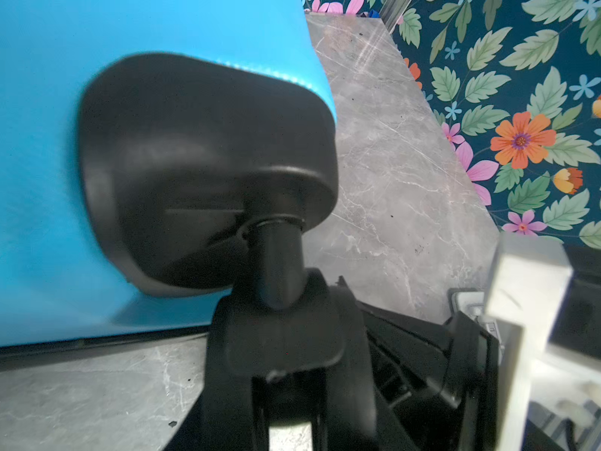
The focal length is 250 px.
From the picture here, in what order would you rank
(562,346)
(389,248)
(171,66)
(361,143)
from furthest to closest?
(361,143), (389,248), (562,346), (171,66)

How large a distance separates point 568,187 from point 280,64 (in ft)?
1.727

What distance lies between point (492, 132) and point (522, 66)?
0.095m

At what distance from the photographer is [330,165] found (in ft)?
0.233

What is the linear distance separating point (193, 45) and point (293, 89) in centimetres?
2.7

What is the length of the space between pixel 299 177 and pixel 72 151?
0.054m

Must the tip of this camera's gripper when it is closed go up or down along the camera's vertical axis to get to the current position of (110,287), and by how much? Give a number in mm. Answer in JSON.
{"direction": "up", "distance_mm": 32}

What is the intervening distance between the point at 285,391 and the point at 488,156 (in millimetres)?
552

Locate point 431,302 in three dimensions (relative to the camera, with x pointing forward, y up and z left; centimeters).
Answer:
(35.2, -10.0, -18.1)

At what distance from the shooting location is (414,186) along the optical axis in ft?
1.389

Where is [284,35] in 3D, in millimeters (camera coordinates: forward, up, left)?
(74, 52, 5)

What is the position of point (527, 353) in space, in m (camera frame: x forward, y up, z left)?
(0.091, -0.043, -0.081)

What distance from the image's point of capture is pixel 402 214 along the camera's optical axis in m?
0.390

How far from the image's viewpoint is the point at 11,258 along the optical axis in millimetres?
65

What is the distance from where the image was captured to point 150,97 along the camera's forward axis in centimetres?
5.7

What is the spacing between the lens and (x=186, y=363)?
237mm

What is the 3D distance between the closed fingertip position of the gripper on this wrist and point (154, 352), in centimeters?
20.1

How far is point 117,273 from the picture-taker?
0.079 m

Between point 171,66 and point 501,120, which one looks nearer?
point 171,66

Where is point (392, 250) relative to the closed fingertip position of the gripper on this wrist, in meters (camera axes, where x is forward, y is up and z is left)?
(0.266, 0.018, -0.133)

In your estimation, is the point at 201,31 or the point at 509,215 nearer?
the point at 201,31

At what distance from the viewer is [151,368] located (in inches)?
8.92

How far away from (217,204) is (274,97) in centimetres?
3.1

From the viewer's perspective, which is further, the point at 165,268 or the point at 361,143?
the point at 361,143

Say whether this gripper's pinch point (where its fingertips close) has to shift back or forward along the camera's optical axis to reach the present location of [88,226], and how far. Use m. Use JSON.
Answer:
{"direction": "back", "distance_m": 0.028}

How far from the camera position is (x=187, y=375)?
23.4 centimetres

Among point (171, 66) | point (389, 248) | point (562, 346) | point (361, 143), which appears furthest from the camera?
point (361, 143)
